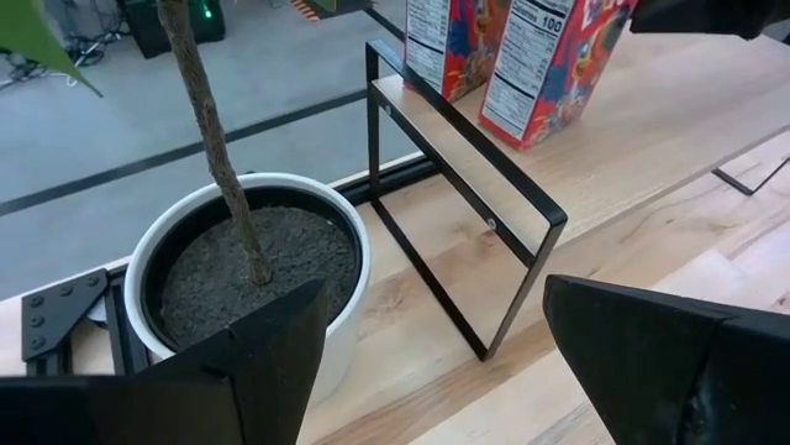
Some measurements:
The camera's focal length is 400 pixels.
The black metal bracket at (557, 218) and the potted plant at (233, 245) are 19.2 centimeters apart.
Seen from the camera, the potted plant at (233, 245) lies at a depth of 25.4 centimeters.
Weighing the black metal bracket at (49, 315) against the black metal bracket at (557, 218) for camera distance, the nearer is the black metal bracket at (557, 218).
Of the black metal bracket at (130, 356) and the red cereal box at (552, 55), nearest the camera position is the red cereal box.
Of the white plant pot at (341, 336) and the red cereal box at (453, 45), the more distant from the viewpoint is the red cereal box.
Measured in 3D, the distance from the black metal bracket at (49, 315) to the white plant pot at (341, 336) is 27.0 centimeters.
